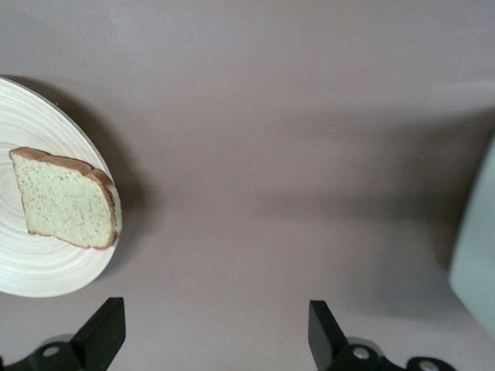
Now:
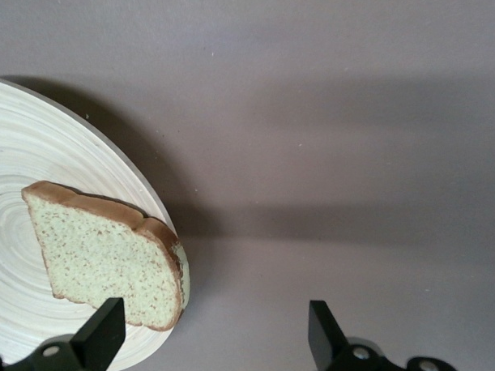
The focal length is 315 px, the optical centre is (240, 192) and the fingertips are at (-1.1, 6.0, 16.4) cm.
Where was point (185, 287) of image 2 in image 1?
[117, 214]
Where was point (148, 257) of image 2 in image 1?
[92, 193]
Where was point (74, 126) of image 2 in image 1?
[47, 108]
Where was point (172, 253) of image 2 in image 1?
[108, 189]
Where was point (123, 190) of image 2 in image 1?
[78, 152]
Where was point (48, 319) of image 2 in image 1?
[24, 255]
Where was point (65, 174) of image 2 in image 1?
[40, 142]
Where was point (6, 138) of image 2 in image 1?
[0, 116]
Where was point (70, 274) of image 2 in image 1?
[41, 213]
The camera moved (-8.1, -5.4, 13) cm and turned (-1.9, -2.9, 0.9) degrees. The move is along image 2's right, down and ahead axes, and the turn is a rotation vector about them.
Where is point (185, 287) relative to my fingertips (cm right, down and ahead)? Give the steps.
In image 1: (117, 214)
Lens distortion: small
Corrected for the turn = (117, 214) rotated by (1.9, 2.9, -0.9) degrees = (136, 205)
Parallax in y = 205 - 287 = -82 px
Pixels from centre = 205 - 192 = 13 px
Depth = (focal length * move down - pixels from centre * move ahead) / parallax = (315 * (-5.4) - 13 * 13) / (-82) = (-1701 - 169) / (-82) = -1870 / (-82) = 22.8 cm
Right of the camera = (x - centre x) * depth / focal length = (185 - 240) * 22.8 / 315 = -4.0 cm
Down from the camera = (y - centre y) * depth / focal length = (287 - 192) * 22.8 / 315 = 6.9 cm
Offset = (right, down, depth) - fingertips = (-4.0, 6.9, 22.8) - (-1.1, 6.0, 16.4) = (-2.9, 0.9, 6.4) cm
Is that point where the fingertips would close? no
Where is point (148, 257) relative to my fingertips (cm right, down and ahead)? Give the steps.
In image 1: (92, 193)
Lens distortion: small
Corrected for the turn = (92, 193) rotated by (1.9, 2.9, -0.9) degrees = (111, 185)
Parallax in y = 185 - 257 = -72 px
Pixels from centre = 185 - 192 = -7 px
Depth = (focal length * move down - pixels from centre * move ahead) / parallax = (315 * (-5.4) - (-7) * 13) / (-72) = (-1701 - (-91)) / (-72) = -1610 / (-72) = 22.4 cm
Right of the camera = (x - centre x) * depth / focal length = (148 - 240) * 22.4 / 315 = -6.5 cm
Down from the camera = (y - centre y) * depth / focal length = (257 - 192) * 22.4 / 315 = 4.6 cm
Offset = (right, down, depth) - fingertips = (-6.5, 4.6, 22.4) - (-1.1, 6.0, 16.4) = (-5.4, -1.4, 6.0) cm
Is that point where the fingertips would close? no
